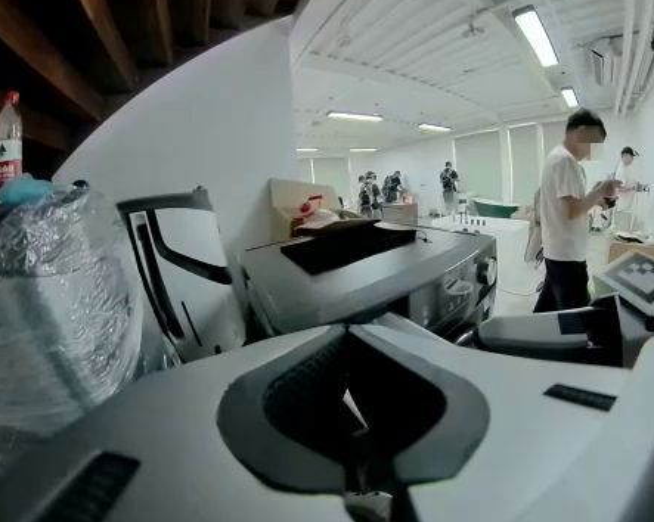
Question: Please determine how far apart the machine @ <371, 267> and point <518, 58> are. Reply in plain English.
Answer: The estimated distance from point <518, 58> to the machine @ <371, 267> is 366cm.

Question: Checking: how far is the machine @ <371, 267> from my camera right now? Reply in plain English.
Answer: The machine @ <371, 267> lies at roughly 46cm from the camera.

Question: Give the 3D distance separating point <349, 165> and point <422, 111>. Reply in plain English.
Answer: A string stretched from point <349, 165> to point <422, 111> would measure 250cm.

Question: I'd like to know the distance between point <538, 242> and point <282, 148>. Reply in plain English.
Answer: Going straight from point <538, 242> to point <282, 148> covers 236cm.

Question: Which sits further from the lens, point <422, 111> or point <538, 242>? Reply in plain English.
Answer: For point <538, 242> versus point <422, 111>, the deeper object is point <422, 111>.

